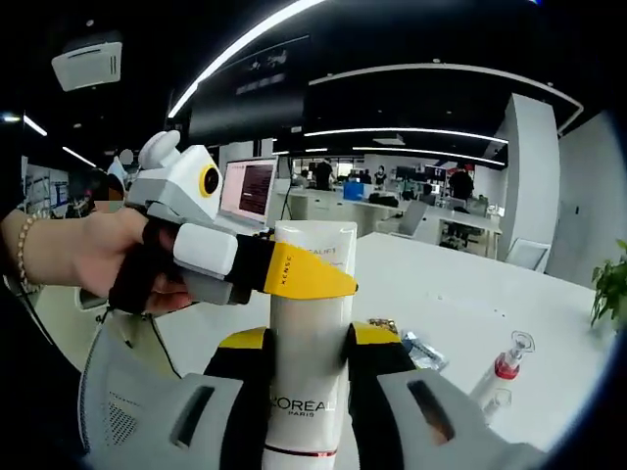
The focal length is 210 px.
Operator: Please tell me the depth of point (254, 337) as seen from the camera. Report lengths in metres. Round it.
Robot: 0.09 metres
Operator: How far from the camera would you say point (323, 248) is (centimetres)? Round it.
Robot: 14 centimetres
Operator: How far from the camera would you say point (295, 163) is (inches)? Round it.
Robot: 213 inches
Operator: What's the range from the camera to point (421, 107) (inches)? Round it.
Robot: 120 inches
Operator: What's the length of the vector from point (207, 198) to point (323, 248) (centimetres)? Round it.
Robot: 10 centimetres
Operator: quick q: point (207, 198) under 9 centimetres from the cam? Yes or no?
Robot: no
